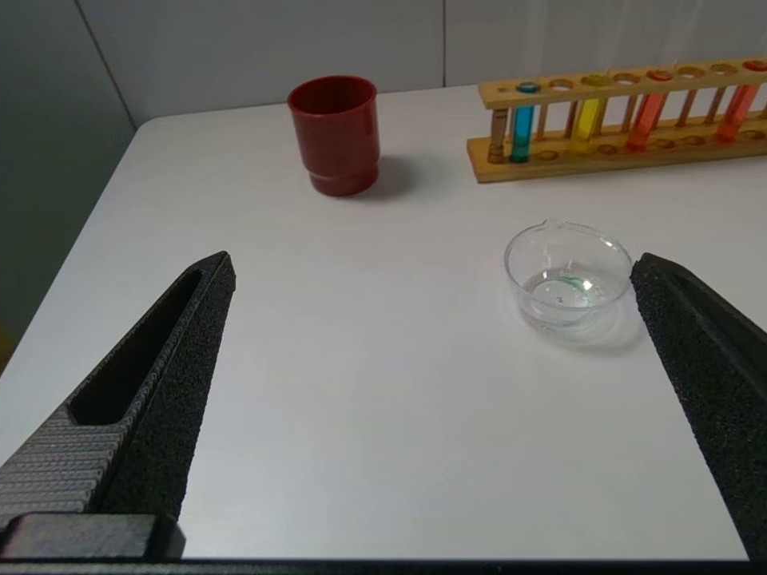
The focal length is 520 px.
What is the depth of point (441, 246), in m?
0.444
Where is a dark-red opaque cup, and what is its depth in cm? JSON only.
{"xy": [345, 126], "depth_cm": 44.8}
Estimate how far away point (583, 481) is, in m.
0.297
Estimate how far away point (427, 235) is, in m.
0.455
